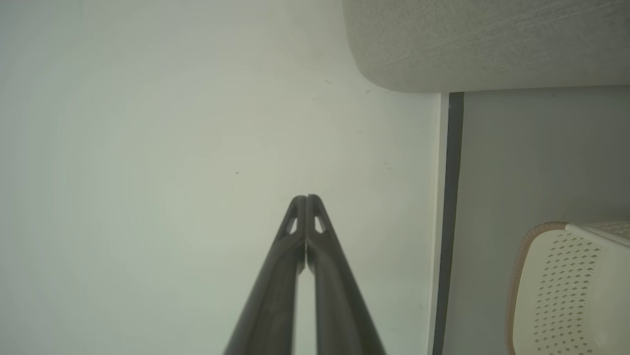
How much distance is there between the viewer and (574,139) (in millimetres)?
364

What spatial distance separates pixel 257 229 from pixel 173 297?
1.057 ft

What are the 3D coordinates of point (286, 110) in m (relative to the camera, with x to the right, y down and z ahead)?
(-0.070, -0.203, 0.557)

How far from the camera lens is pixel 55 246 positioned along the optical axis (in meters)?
0.589

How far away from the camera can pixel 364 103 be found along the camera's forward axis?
0.576 metres

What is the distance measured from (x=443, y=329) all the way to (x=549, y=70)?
2.869 ft

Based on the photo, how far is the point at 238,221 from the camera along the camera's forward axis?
0.626 metres

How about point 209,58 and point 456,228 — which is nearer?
point 209,58

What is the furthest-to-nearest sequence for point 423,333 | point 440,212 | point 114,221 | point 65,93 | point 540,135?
point 423,333
point 440,212
point 114,221
point 65,93
point 540,135

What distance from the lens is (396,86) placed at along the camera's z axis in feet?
1.074

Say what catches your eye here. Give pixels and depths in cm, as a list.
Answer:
- basket (571,291): 39.1 cm

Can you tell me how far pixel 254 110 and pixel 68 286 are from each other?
0.716 meters

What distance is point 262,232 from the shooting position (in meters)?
0.644

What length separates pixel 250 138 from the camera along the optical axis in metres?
0.566

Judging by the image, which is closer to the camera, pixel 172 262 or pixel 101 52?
pixel 101 52

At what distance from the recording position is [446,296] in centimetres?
76.1

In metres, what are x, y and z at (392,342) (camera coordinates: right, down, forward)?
(0.260, 0.499, 0.812)

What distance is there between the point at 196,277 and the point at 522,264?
0.736 metres
